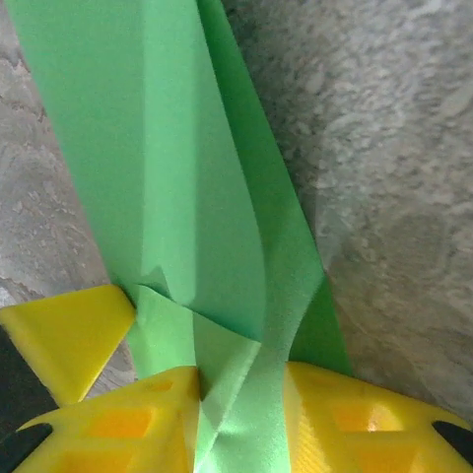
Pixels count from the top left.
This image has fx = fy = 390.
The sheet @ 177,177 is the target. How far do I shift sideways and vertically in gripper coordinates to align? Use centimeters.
left: 1.5 centimeters, up: 4.5 centimeters
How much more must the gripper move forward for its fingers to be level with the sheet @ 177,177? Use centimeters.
2.1 centimeters
